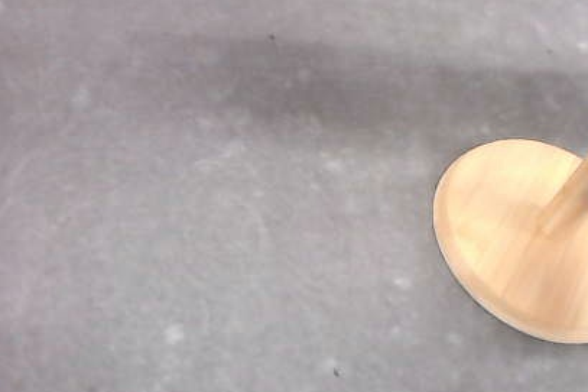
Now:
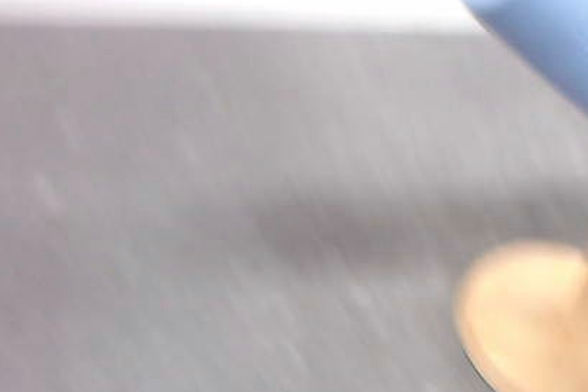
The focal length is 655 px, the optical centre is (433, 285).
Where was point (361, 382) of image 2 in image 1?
[324, 256]
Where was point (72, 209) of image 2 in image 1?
[15, 13]
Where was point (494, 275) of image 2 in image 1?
[475, 157]
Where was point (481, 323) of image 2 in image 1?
[455, 208]
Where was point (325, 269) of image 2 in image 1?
[297, 125]
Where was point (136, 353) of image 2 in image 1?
[84, 195]
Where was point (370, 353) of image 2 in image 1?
[336, 226]
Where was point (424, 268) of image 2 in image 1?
[402, 137]
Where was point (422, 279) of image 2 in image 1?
[399, 150]
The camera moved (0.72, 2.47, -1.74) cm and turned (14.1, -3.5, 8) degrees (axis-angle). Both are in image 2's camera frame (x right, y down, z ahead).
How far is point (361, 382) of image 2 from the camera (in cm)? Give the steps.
Same point in image 1: (324, 256)
Lens distortion: small
Without the rotation = (324, 256) rotated by (-14.1, 3.5, -8) degrees = (371, 431)
Parallax in y = 431 − 382 = 49 px
Pixels from centre = 431 − 285 = 146 px
Depth = (focal length × move down − pixels from centre × move ahead) ÷ parallax = (655 × 2.47 − 146 × (-1.74)) ÷ 49 = (1617.85 − (-254.04)) ÷ 49 = 1871.89 ÷ 49 = 38.2 cm
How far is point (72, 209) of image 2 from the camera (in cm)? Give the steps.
Same point in image 1: (15, 13)
Lens distortion: small
Without the rotation = (15, 13) rotated by (-14.1, 3.5, -8) degrees = (71, 245)
Parallax in y = 245 − 209 = 36 px
Pixels from centre = 245 − 285 = -40 px
Depth = (focal length × move down − pixels from centre × move ahead) ÷ parallax = (655 × 2.47 − (-40) × (-1.74)) ÷ 36 = (1617.85 − 69.6) ÷ 36 = 1548.25 ÷ 36 = 43.0 cm
